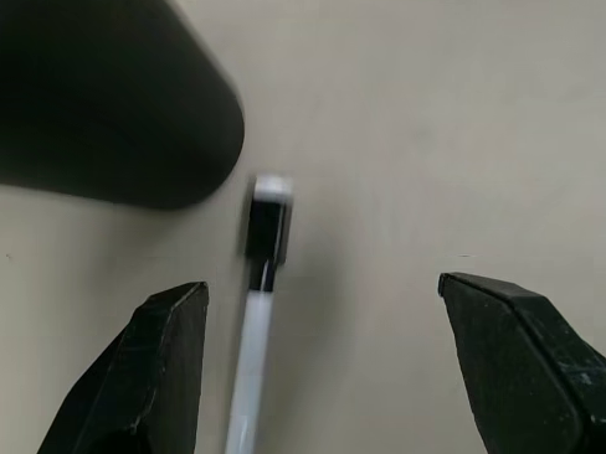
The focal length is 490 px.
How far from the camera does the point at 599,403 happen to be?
6.2 centimetres

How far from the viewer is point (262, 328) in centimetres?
16.6

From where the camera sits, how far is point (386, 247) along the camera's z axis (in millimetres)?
163

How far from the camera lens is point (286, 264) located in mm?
170

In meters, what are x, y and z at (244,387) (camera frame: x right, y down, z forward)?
(-0.020, 0.055, 0.165)

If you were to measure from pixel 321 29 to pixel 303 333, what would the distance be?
106 mm

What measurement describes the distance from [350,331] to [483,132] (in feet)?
0.254

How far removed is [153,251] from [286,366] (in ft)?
0.214

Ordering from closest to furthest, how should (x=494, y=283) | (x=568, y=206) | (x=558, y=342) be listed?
(x=558, y=342), (x=494, y=283), (x=568, y=206)

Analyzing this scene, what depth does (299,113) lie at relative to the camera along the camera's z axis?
0.173 metres

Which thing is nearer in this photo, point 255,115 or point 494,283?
point 494,283

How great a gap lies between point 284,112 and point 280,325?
0.075 metres

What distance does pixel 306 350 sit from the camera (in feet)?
0.543

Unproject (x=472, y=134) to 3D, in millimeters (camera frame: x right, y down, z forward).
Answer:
(54, -29, 160)

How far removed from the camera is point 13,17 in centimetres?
7.8

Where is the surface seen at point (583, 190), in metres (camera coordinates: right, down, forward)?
(0.084, -0.011, 0.152)

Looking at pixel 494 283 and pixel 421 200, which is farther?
pixel 421 200

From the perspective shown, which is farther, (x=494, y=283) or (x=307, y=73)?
(x=307, y=73)

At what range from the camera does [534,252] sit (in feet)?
0.502

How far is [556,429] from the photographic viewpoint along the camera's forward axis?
65 millimetres

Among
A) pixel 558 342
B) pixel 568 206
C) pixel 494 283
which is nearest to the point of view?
pixel 558 342

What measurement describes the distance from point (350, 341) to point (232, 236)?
55 millimetres

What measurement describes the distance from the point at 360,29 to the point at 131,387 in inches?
5.75
